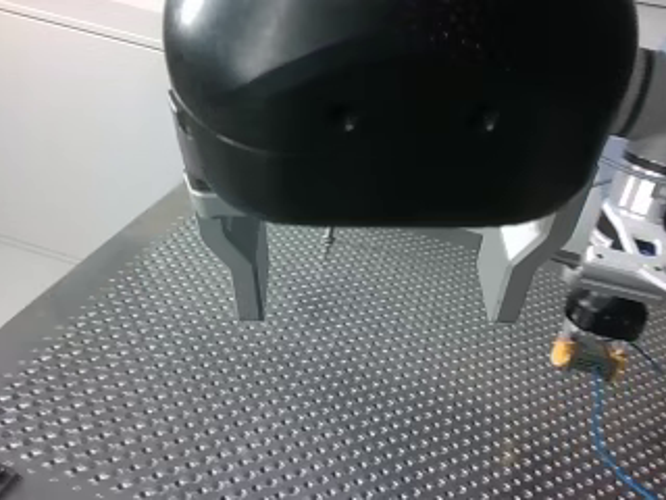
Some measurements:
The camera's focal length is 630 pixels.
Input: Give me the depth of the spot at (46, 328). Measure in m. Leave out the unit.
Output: 0.644
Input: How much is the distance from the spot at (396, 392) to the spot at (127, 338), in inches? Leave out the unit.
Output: 11.2
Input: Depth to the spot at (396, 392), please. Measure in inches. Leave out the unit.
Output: 25.9
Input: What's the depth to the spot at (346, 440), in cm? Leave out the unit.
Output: 59.0
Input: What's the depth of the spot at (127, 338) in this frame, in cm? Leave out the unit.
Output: 65.3
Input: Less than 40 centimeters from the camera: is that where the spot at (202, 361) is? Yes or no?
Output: No.
